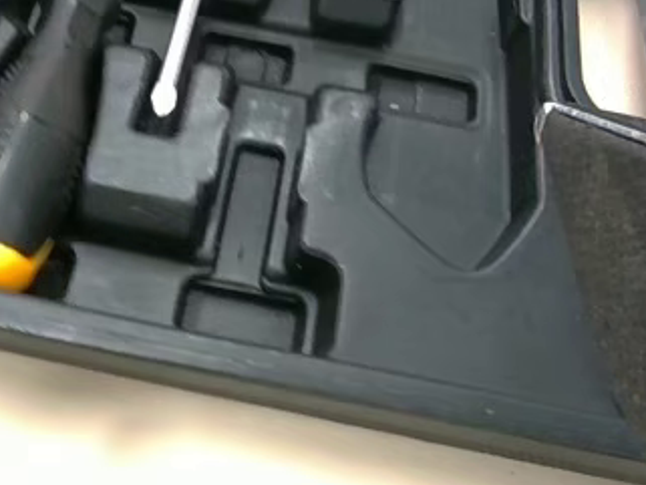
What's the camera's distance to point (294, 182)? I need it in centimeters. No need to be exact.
about 18 centimeters
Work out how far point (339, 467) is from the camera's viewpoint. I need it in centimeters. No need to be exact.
about 17 centimeters
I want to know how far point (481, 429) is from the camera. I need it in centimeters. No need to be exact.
about 16 centimeters
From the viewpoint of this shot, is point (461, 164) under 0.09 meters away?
nope
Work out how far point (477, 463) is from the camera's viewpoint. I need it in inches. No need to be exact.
about 7 inches
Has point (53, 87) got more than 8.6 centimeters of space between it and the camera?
yep
